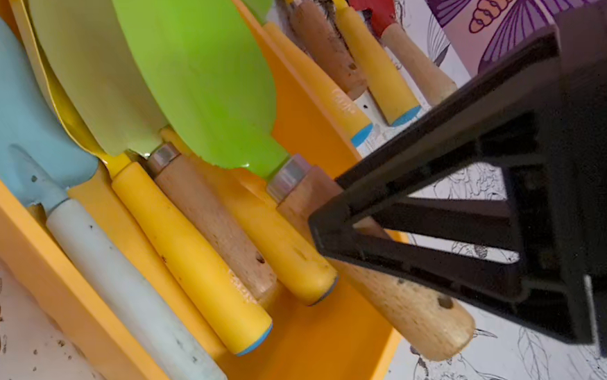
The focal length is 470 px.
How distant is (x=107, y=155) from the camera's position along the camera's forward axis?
20.3 cm

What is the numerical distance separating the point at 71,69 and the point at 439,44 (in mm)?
446

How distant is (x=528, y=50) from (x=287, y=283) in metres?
0.146

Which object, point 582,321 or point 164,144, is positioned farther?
point 164,144

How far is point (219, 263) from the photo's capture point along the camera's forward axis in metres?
0.218

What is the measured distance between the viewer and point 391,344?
0.212 m

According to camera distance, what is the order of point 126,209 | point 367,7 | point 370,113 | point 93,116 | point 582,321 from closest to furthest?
point 582,321
point 93,116
point 126,209
point 370,113
point 367,7

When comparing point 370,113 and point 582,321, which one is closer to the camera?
point 582,321

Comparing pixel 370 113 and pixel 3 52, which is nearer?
pixel 3 52

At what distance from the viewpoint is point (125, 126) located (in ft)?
0.692

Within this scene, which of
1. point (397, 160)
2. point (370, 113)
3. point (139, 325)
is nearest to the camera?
point (397, 160)

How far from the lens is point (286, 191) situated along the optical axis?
7.02 inches

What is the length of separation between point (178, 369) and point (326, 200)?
0.081 m

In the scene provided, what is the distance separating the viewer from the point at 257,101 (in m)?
0.203

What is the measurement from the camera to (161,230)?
8.41 inches

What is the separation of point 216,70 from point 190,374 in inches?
4.47

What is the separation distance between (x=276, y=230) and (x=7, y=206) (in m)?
0.145

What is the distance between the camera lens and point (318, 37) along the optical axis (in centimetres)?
37.8

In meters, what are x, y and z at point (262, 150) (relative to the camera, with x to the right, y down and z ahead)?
(-0.017, -0.014, 0.188)

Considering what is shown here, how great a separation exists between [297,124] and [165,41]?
0.086 metres

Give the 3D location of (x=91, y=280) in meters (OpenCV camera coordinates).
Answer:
(-0.085, 0.034, 0.173)

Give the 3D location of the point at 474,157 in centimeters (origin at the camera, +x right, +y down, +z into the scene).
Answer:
(3.9, -0.6, 13.2)

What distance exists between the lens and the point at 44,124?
0.189 m
